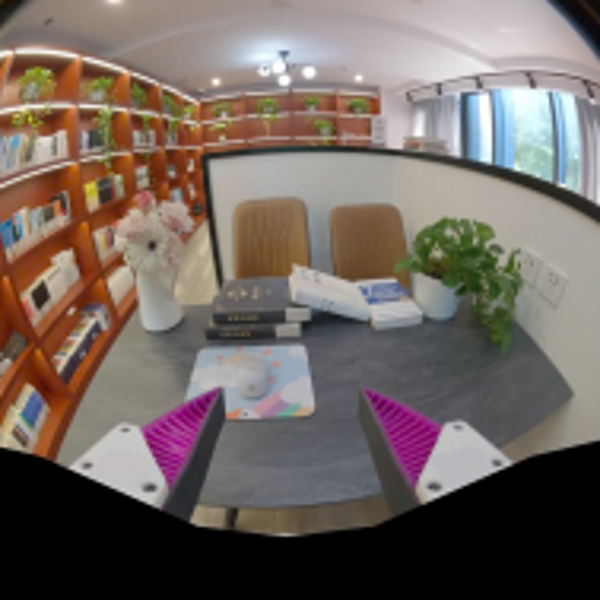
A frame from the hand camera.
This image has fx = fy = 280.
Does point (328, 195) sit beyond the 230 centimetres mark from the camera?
no
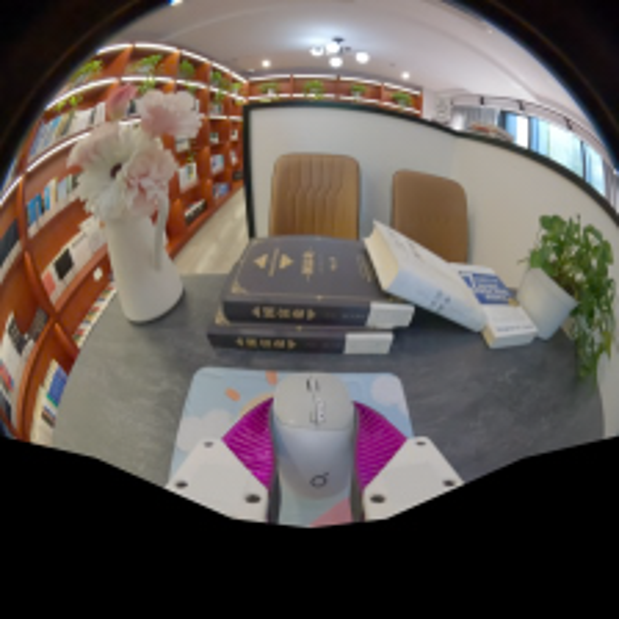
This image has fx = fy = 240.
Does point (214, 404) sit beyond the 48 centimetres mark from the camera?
no
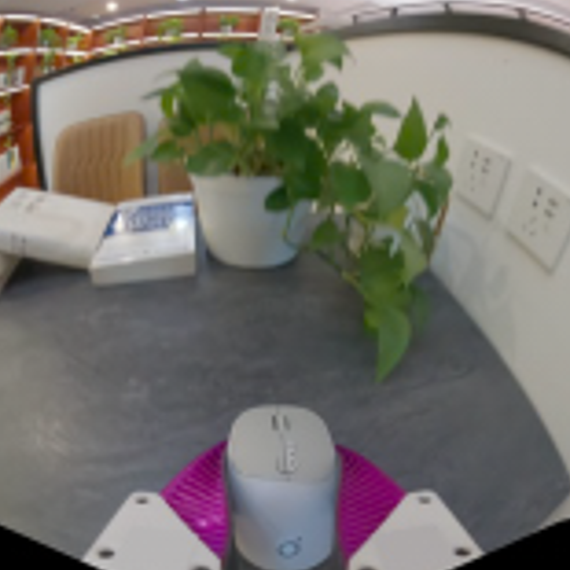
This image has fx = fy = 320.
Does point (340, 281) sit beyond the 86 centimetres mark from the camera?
no
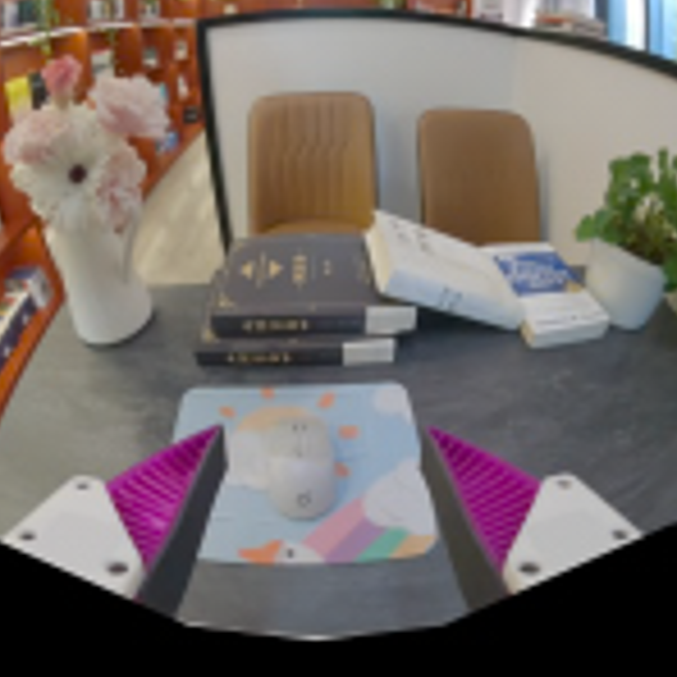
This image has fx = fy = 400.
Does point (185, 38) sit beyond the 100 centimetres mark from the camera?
yes
